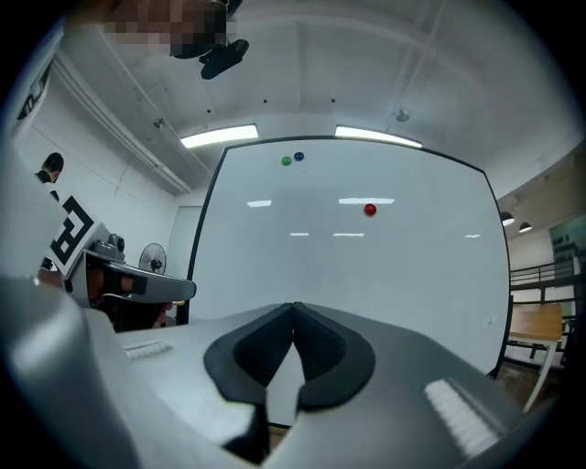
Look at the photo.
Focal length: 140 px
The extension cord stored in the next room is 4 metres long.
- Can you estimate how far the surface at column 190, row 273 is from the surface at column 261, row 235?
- Roughly 238mm in a straight line.
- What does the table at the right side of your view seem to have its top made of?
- The tabletop looks like it is made of wood.
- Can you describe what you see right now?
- I see my gripper in front of a large whiteboard with a few small round coloured magnets on it, in a white room with ceiling lights, a fan on the left and a wooden table on the right.
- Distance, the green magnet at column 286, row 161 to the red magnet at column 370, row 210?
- It comes to 272mm.
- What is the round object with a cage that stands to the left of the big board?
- An electric fan
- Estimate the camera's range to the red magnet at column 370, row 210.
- It's about 315mm away.
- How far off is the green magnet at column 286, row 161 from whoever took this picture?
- Maybe 384mm.
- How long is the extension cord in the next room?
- 4 metres
